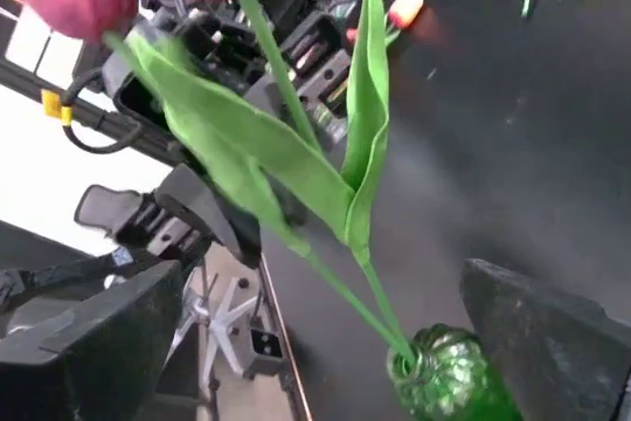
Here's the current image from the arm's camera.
Along the approach axis, how far is the green vase at x=443, y=377 ahead of the jaws? (Unit: centimetres) Digits only.
8.7
What move in the plane perpendicular to the gripper's axis makes the tool tip face the green vase at x=443, y=377 head-on? (Unit: centimetres) Digits only. Use signs: + is right and down.
(+8.3, +12.3)
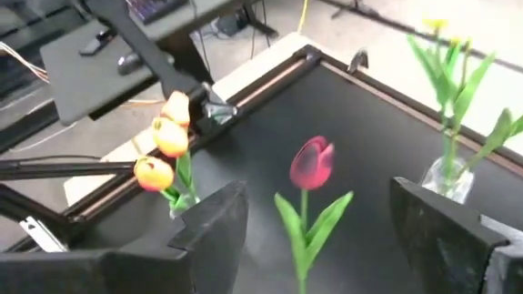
Along the approach axis, how far is the maroon tulip at x=312, y=161 ahead of the jaws? (Unit: centimetres) Digits only.
12.6
